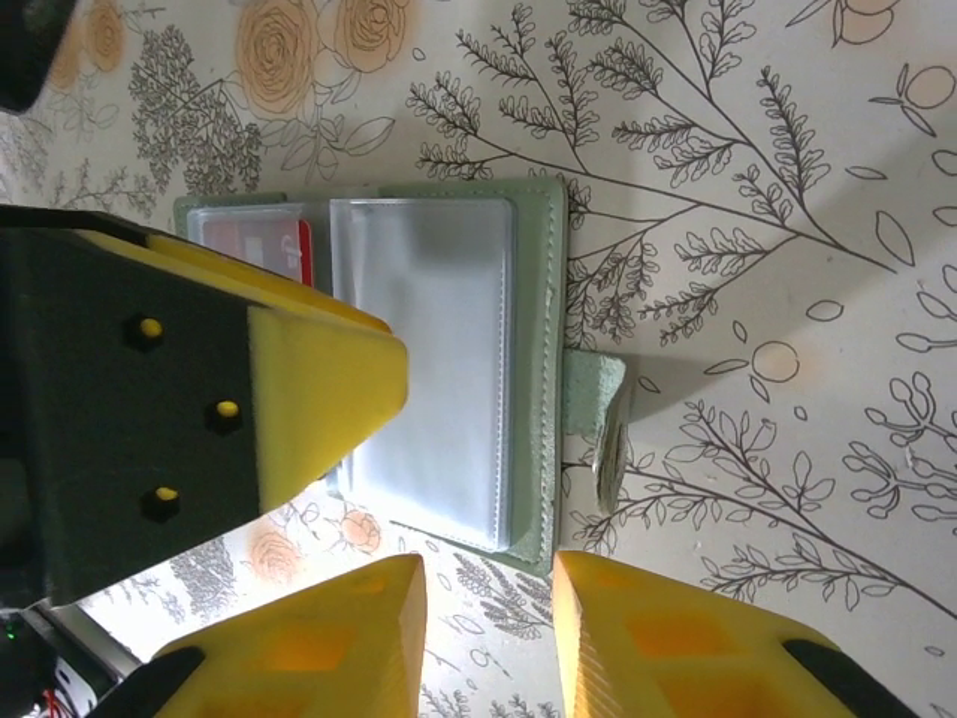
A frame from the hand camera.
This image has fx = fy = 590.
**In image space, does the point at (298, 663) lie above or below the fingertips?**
below

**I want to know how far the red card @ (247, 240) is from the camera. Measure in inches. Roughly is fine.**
8

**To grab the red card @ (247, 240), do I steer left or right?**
left

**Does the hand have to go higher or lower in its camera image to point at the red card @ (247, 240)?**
up

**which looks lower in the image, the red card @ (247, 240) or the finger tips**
the finger tips

